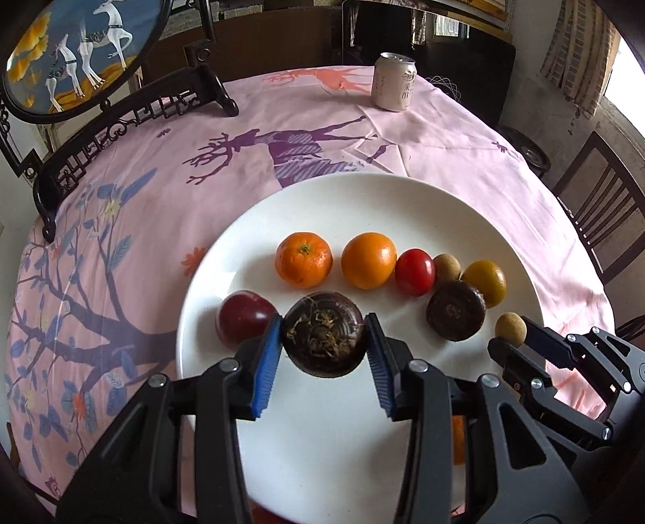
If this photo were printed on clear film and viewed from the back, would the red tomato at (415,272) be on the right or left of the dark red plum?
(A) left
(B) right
A
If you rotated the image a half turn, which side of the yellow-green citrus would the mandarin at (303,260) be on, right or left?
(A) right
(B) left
A
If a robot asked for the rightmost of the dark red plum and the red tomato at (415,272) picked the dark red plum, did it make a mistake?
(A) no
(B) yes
B
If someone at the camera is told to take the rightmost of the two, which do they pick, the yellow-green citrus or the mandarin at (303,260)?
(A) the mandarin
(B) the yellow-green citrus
B
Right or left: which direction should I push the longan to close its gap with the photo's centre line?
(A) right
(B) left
B
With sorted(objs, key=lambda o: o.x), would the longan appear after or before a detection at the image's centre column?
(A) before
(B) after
B
